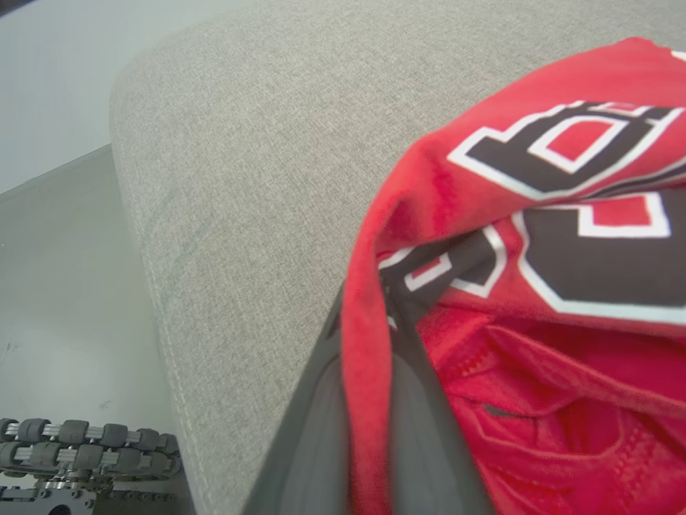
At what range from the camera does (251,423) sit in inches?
5.60

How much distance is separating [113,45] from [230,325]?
29.97 inches

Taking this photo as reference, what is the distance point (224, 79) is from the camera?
0.28 meters

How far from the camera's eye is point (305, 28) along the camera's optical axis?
11.82 inches

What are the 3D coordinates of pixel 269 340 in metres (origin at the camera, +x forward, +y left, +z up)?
(0.155, 0.032, -0.036)

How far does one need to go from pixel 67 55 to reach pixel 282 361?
80.4 centimetres

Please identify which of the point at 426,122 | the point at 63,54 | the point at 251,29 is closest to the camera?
the point at 426,122

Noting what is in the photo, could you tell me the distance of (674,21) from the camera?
229 millimetres

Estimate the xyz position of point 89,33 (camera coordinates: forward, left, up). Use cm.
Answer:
(63.6, 46.0, 40.7)

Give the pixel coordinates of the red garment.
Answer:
[615,213]

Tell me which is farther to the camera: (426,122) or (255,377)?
(426,122)

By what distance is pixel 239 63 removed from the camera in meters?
0.29

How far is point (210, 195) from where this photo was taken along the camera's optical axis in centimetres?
21.5

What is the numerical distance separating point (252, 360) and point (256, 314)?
0.02 meters

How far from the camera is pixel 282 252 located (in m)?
0.18

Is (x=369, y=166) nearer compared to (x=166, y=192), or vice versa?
(x=369, y=166)

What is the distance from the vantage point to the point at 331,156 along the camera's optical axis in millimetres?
201
